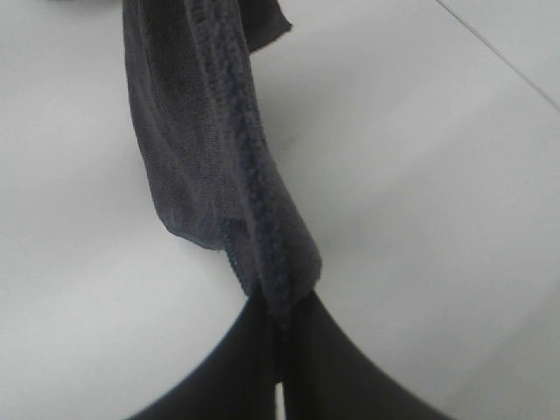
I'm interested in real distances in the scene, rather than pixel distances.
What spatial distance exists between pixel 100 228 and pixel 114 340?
0.283 ft

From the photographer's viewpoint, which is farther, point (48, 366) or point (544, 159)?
point (544, 159)

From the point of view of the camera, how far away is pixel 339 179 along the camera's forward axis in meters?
0.385

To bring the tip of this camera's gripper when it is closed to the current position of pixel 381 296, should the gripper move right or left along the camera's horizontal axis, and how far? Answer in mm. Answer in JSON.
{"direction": "right", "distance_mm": 83}

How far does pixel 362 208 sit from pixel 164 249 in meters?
0.170

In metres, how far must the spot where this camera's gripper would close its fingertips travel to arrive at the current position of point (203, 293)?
0.234

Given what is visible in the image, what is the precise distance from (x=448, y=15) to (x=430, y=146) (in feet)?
0.506

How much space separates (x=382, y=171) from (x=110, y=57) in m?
0.267

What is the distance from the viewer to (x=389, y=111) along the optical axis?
413 millimetres

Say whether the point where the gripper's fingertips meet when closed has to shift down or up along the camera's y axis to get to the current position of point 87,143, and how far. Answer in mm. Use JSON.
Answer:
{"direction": "up", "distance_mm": 74}

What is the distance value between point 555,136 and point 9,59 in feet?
1.674

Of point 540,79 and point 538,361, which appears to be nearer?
point 538,361

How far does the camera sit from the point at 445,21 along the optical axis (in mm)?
453

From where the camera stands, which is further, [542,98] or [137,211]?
[542,98]

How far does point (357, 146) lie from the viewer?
397mm

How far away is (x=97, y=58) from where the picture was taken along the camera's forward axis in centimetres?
40.0

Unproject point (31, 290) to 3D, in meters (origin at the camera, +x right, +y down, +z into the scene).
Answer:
(-0.184, 0.071, 0.328)

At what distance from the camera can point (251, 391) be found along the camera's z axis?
0.068 m

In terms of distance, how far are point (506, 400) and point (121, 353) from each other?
0.298 meters

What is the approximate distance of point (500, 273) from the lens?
377 mm

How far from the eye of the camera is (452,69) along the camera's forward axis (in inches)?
17.18

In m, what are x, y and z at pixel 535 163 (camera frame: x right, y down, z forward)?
(0.239, -0.030, 0.414)

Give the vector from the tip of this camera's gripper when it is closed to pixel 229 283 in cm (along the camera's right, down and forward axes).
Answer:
(-4.0, 3.9, 22.6)

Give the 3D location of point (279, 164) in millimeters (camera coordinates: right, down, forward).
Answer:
(-1, -27, 380)

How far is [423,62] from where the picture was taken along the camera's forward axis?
43.5 cm
